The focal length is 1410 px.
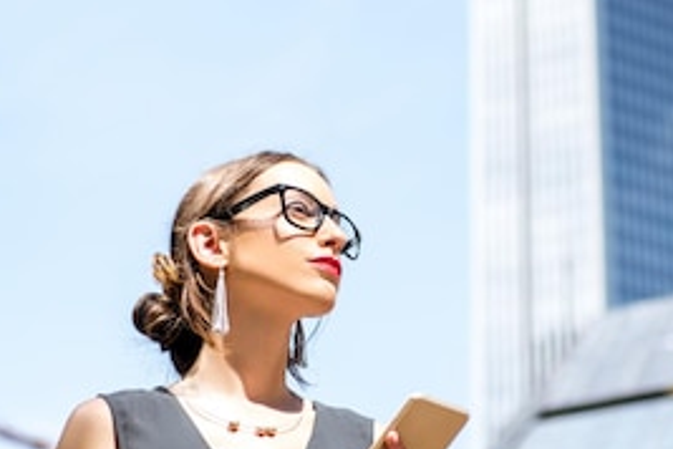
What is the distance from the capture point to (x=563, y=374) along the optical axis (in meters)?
46.4

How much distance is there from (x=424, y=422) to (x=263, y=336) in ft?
2.07

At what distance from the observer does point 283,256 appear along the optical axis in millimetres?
2934

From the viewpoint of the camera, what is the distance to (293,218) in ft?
9.72

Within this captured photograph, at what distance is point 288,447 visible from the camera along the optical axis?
287 centimetres

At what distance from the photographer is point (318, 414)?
3.00 meters

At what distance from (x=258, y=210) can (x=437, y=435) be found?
744 mm

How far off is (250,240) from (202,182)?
25 cm

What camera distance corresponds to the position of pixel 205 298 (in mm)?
3068

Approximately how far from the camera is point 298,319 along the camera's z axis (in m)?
3.05

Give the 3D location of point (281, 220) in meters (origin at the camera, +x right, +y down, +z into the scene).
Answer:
(-0.12, -0.01, 2.97)

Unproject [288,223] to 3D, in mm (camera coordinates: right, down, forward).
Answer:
(-100, -2, 2960)

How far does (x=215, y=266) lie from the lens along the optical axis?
303cm

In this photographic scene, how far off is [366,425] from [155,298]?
1.83 feet

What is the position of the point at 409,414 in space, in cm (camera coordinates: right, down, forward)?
(13, 33, 243)

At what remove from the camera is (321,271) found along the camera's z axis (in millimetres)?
2951
